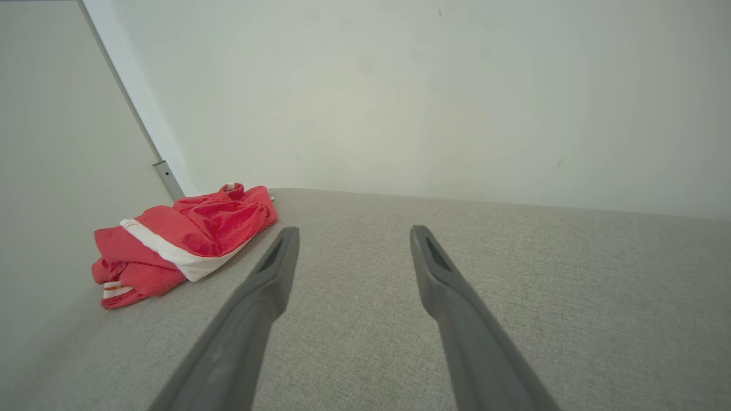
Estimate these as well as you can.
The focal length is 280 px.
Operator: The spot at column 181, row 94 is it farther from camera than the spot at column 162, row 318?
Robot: yep
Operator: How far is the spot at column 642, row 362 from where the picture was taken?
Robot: 15.6 cm
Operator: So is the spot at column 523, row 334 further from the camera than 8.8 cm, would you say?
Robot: yep
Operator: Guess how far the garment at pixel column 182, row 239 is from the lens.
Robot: 30.0 cm
